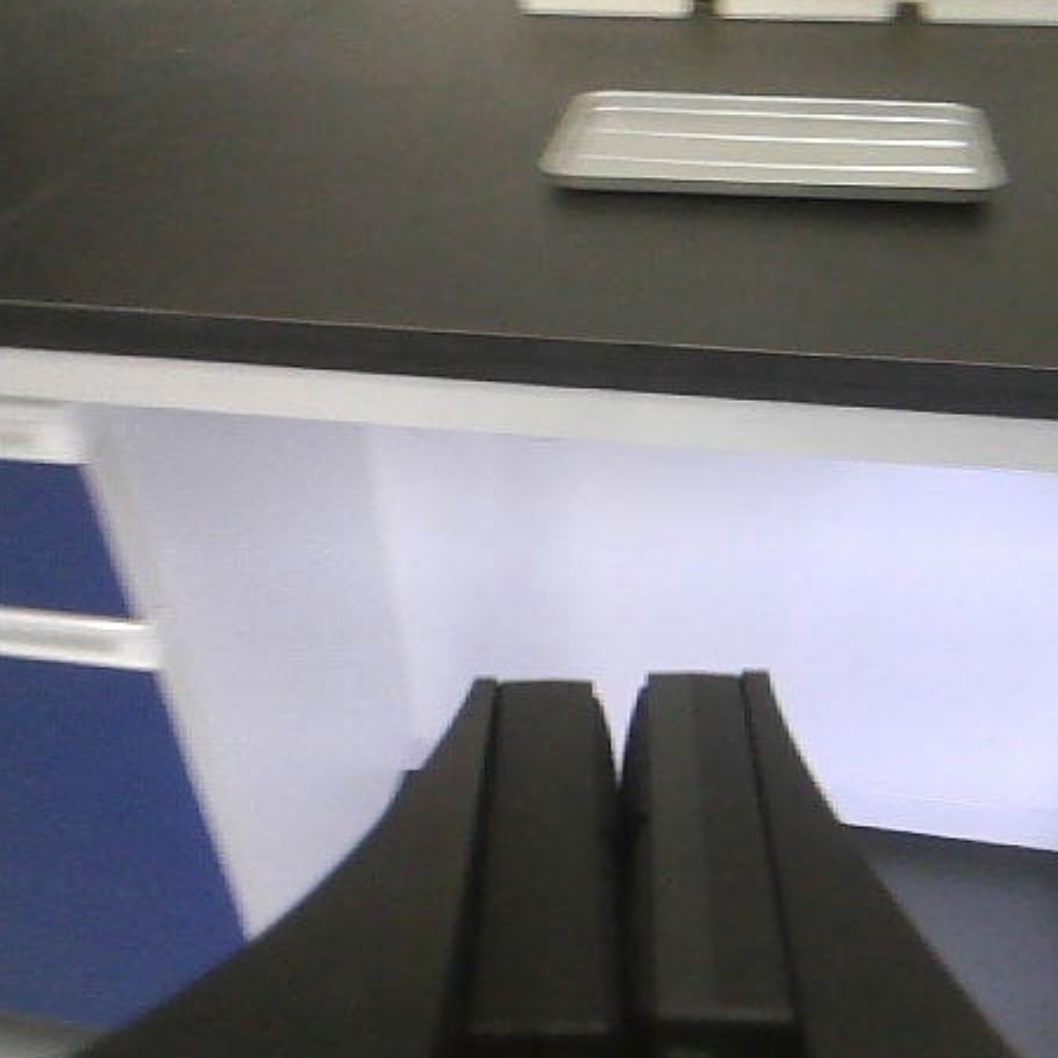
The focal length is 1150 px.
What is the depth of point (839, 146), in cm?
65.2
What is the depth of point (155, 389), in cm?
53.5
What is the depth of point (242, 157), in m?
0.672
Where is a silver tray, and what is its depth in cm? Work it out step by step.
Location: (621, 139)
Opposite edges: (554, 139), (996, 153)
Size in the image = sqrt((996 - 554)^2 + (153 - 139)^2) = 442 px
Real size: about 25.2 cm
Depth = focal length * real size / size in the image = 1150 * 25.2 / 442 = 65.6 cm
